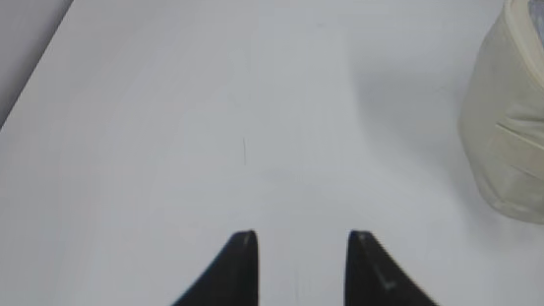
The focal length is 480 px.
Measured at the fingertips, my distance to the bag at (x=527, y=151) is 30 cm.
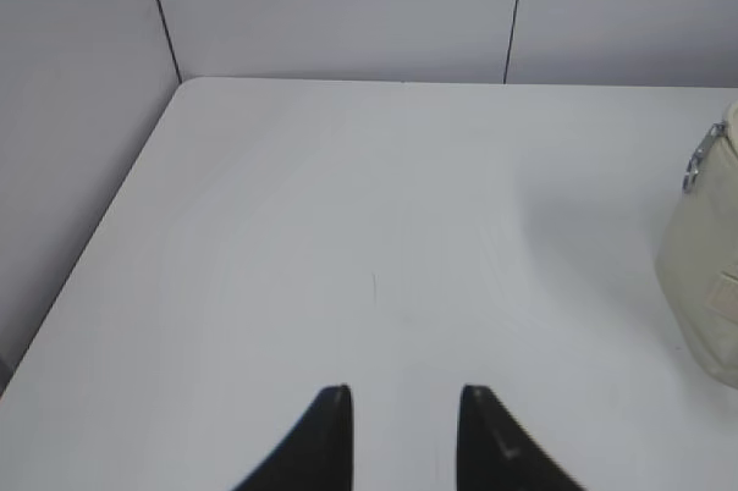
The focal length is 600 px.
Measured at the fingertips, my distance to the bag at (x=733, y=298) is 32 cm.
